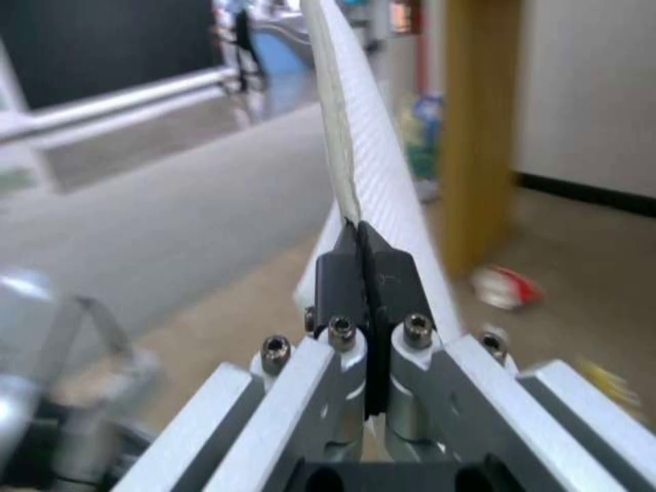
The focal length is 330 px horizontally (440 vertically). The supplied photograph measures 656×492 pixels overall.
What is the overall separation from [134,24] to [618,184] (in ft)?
18.80

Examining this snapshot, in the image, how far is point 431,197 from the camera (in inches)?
56.11

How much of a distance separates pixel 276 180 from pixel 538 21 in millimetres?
1397

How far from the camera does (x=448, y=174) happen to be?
910 mm

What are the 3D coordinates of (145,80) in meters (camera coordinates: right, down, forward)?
(-2.740, -1.846, 4.891)

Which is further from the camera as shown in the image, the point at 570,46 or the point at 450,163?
the point at 570,46

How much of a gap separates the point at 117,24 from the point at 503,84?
5.49 m

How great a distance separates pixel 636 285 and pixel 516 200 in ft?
1.62

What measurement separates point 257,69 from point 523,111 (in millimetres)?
4804

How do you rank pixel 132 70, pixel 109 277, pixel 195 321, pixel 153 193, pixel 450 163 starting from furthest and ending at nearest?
pixel 132 70 → pixel 153 193 → pixel 109 277 → pixel 195 321 → pixel 450 163

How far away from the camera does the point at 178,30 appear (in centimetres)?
501.5

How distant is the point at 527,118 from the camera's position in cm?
130.9

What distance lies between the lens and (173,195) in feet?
6.95

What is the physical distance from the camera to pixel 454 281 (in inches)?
39.57

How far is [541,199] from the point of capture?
1277mm

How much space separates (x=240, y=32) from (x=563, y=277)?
17.642 ft

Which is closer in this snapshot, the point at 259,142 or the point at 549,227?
the point at 549,227

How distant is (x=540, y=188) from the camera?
1329 millimetres

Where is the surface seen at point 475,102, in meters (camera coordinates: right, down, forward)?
(0.400, -0.294, 0.895)

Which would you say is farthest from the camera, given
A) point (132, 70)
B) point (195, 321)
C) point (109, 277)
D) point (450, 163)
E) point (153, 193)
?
point (132, 70)

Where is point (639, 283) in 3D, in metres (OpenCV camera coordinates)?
(0.822, 0.076, 0.864)

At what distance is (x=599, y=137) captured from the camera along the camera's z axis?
1.14 meters
